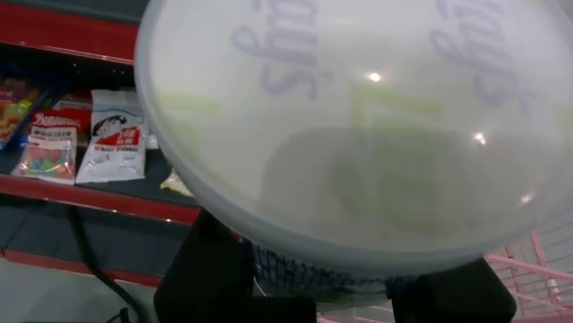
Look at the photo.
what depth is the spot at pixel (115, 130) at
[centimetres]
70.8
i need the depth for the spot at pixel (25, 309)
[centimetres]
97.3
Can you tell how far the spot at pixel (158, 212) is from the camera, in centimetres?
69.2
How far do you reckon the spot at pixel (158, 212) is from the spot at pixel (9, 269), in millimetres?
689
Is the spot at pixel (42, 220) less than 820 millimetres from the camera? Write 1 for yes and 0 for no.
0
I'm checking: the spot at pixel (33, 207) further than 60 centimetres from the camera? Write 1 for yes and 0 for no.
1
